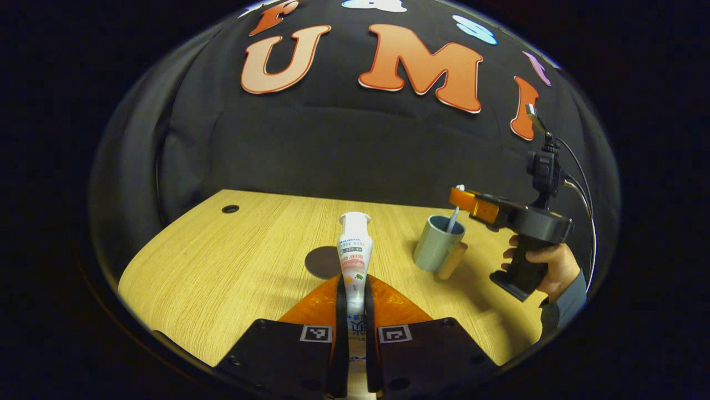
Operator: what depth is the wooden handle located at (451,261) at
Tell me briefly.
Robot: Estimated at 253 millimetres.
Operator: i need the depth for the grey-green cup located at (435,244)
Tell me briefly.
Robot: 280 millimetres or so.
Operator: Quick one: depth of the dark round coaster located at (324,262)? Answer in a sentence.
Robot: That's 316 millimetres.
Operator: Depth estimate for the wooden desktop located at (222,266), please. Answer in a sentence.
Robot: I'd estimate 250 millimetres.
